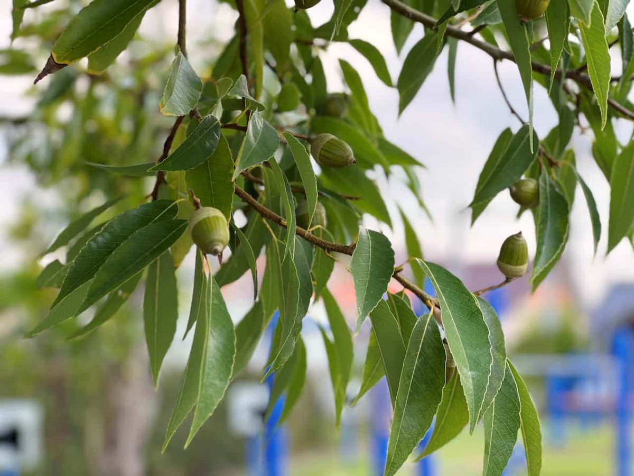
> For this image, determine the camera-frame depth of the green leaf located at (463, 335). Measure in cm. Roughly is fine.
44 centimetres
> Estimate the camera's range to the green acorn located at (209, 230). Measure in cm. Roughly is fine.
42 centimetres
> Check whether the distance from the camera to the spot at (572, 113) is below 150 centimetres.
yep
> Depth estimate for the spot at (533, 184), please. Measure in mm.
578 millimetres
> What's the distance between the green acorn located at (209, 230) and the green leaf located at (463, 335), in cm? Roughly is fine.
11 centimetres
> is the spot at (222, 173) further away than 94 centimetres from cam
nope
